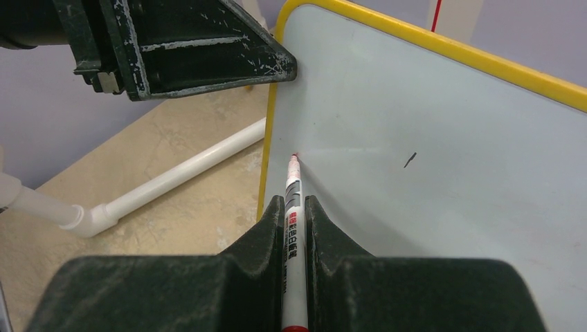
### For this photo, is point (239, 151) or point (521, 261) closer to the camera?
Point (521, 261)

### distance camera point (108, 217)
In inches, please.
Approximately 16 in

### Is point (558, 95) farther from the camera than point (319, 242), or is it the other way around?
Point (558, 95)

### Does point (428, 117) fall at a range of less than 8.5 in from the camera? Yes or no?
Yes

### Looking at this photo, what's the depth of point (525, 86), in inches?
Approximately 5 in

